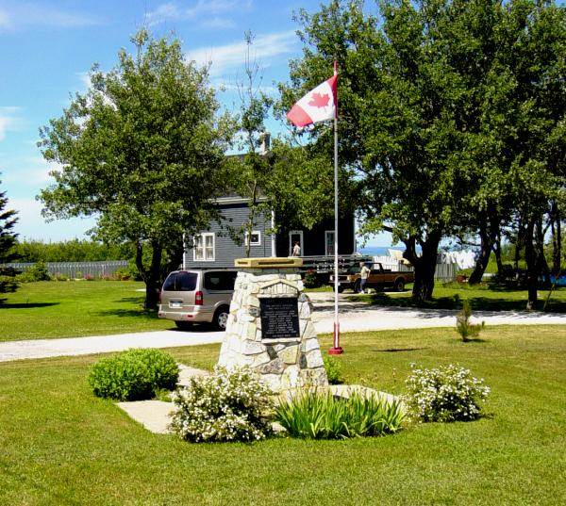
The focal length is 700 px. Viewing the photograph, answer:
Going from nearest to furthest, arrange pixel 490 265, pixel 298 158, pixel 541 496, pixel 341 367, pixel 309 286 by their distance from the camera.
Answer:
pixel 541 496 < pixel 341 367 < pixel 298 158 < pixel 309 286 < pixel 490 265

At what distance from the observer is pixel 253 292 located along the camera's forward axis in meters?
10.5

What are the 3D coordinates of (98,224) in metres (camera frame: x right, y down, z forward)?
(-6.60, -1.01, 25.02)

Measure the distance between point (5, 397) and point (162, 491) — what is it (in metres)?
5.12

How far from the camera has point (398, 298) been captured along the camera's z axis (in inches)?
1355

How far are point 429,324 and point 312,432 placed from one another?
49.1 feet

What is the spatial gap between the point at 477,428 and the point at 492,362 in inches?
226

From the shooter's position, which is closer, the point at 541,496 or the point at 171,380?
the point at 541,496

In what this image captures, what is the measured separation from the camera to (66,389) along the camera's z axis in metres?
11.3

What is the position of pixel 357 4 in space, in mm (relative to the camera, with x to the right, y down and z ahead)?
(2969, -9860, 27656)

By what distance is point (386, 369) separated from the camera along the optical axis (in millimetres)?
13289

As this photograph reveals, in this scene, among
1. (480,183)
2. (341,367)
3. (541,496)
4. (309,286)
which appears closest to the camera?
(541,496)

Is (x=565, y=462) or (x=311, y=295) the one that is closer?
(x=565, y=462)

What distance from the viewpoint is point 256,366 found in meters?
10.4

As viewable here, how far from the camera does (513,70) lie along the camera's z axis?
25.5 meters

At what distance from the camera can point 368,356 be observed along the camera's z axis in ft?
49.3

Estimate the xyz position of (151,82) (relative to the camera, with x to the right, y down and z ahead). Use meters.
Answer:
(-5.13, -6.66, 27.25)

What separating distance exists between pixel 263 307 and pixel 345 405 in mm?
2384

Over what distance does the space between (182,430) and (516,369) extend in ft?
26.0

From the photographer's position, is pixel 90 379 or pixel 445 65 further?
pixel 445 65

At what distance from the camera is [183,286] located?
2086 centimetres

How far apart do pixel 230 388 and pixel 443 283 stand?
39.9 meters

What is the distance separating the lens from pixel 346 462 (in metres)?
7.39
